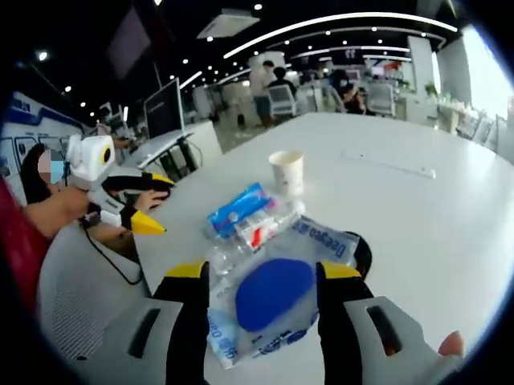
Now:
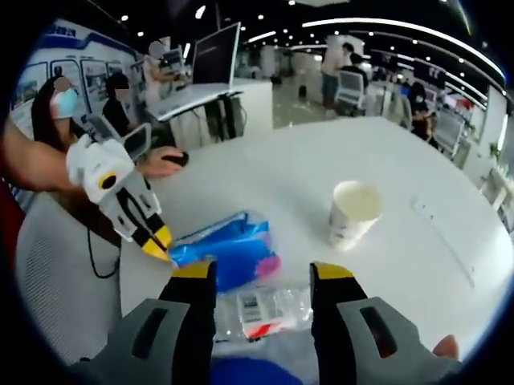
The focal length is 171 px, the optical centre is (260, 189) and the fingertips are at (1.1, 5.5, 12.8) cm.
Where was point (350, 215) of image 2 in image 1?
[282, 164]
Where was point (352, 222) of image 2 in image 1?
[285, 167]
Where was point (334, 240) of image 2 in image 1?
[284, 188]
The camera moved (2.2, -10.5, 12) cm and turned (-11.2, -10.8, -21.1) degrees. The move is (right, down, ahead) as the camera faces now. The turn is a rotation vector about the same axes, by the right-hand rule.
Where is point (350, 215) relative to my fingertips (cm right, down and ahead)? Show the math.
In image 1: (282, 164)
Lens distortion: large, but it has little effect on this depth
With the camera's turn undone = (282, 164) rotated by (11.2, 10.8, 21.1) degrees = (332, 144)
Shift in y = 144 - 215 = -71 px
Pixels from centre = 144 - 189 = -45 px
Depth = (focal length × move down - pixels from centre × move ahead) / shift = (171 × (-10.5) - (-45) × 12) / (-71) = (-1795.5 - (-540)) / (-71) = -1255.5 / (-71) = 17.7 cm
Right of the camera ≈ 10.5 cm
Down from the camera ≈ 3.0 cm
From the fingertips = (right, down, depth) - fingertips = (10.5, 3.0, 17.7) - (1.1, 5.5, 12.8) = (9.4, -2.5, 4.9) cm
Would the fingertips close on that exact spot? no
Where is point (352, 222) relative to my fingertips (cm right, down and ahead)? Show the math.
In image 1: (285, 167)
Lens distortion: large, but it has little effect on this depth
With the camera's turn undone = (285, 167) rotated by (11.2, 10.8, 21.1) degrees = (334, 148)
Shift in y = 148 - 222 = -74 px
Pixels from centre = 148 - 189 = -41 px
Depth = (focal length × move down - pixels from centre × move ahead) / shift = (171 × (-10.5) - (-41) × 12) / (-74) = (-1795.5 - (-492)) / (-74) = -1303.5 / (-74) = 17.6 cm
Right of the camera ≈ 10.7 cm
Down from the camera ≈ 3.9 cm
From the fingertips = (right, down, depth) - fingertips = (10.7, 3.9, 17.6) - (1.1, 5.5, 12.8) = (9.6, -1.6, 4.8) cm
Would the fingertips close on that exact spot? no
